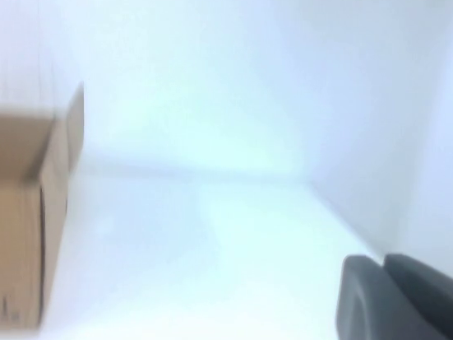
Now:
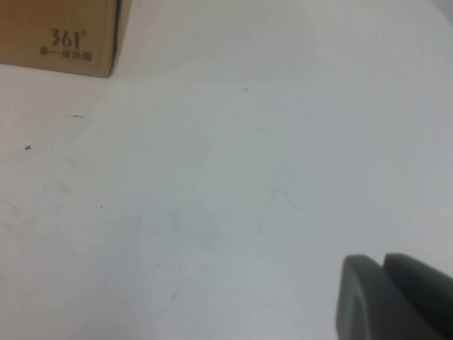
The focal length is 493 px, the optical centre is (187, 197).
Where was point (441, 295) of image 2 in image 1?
on the gripper
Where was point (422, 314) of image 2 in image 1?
on the gripper
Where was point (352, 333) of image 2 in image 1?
on the gripper
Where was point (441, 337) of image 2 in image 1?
on the gripper
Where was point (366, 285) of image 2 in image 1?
on the gripper
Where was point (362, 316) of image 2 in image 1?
on the gripper
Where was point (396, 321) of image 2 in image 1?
on the gripper
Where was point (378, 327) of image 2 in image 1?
on the gripper
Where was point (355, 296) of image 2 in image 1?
on the gripper
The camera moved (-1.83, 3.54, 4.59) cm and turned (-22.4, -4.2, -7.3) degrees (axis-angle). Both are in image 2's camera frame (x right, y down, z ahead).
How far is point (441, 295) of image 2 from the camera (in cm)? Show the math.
Match in image 1: it moves with the camera, so can't triangulate
Depth ≈ 9.5 cm
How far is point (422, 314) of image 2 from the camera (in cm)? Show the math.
Match in image 1: it moves with the camera, so can't triangulate
Depth ≈ 9.1 cm
